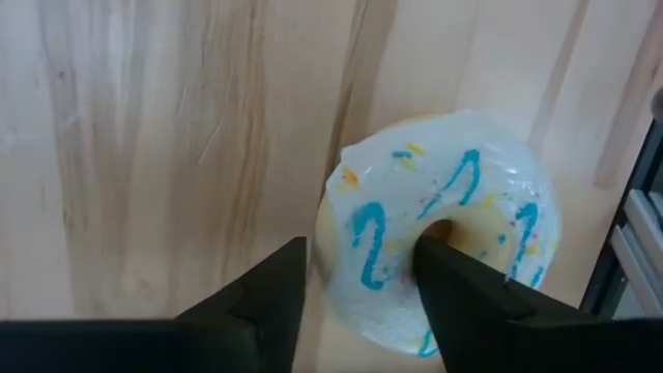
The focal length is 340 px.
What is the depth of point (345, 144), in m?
0.118
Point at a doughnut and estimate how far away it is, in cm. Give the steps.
Position in the image: (497, 197)
Endpoints: (326, 292), (534, 158)
Span in pixels = √((534 − 326)² + (292 − 158)²) = 247 px
Actual span ≈ 7.4 cm
Depth = focal length × actual span / span in pixels = 340 × 7.4 / 247 = 10.2 cm
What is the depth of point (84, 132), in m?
0.096
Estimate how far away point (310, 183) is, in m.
0.119
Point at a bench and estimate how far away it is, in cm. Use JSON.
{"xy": [155, 135], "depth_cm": 10.1}
